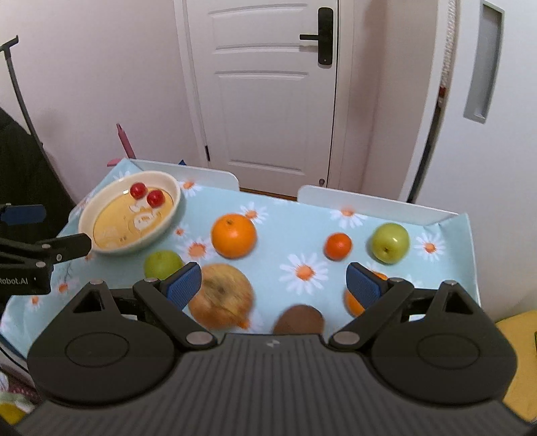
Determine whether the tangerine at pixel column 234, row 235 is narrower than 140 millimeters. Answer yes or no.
Yes
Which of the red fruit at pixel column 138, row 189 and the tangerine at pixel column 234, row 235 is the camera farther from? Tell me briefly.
The red fruit is the more distant one.
